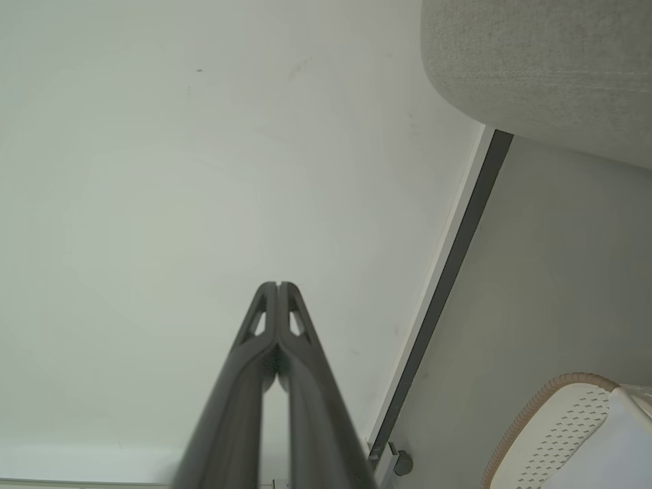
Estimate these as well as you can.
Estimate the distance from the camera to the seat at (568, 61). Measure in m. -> approximately 0.208 m
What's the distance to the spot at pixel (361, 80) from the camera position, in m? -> approximately 0.601 m
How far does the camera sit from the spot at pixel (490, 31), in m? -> approximately 0.260 m
